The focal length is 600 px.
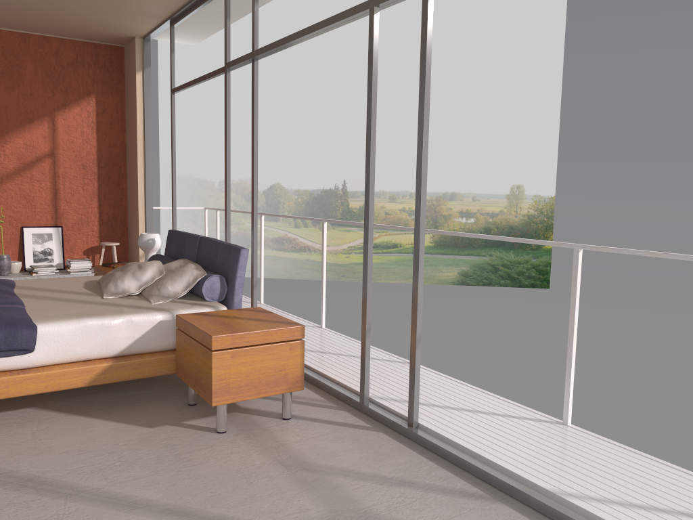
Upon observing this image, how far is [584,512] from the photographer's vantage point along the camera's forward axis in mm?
2450

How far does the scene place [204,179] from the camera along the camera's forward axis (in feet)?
81.4

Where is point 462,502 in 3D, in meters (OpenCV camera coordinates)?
(0.51, 1.06, 2.63)

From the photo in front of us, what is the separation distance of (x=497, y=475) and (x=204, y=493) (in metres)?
1.32

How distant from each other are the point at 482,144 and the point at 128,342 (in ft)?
70.2

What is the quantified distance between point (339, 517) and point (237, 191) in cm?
2300

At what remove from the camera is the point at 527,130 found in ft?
75.8

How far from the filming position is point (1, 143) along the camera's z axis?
7.18 m

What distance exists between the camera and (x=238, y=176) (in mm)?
24621

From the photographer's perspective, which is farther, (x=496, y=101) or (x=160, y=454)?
(x=496, y=101)

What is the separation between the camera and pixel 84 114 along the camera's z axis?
25.1ft

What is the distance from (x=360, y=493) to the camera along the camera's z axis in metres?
2.69

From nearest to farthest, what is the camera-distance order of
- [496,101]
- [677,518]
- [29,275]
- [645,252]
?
[677,518] → [645,252] → [29,275] → [496,101]

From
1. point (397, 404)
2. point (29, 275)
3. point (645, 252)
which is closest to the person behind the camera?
point (645, 252)

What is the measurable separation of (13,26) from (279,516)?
6.90m

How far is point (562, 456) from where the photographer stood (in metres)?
2.93

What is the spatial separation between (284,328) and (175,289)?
3.64 feet

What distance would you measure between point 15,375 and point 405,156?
21421mm

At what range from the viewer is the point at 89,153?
7727 mm

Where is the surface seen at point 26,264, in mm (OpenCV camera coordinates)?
(-3934, 54, 7384)

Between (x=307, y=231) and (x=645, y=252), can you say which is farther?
(x=307, y=231)

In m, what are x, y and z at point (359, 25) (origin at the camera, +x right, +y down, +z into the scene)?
(0.51, -9.14, 23.40)
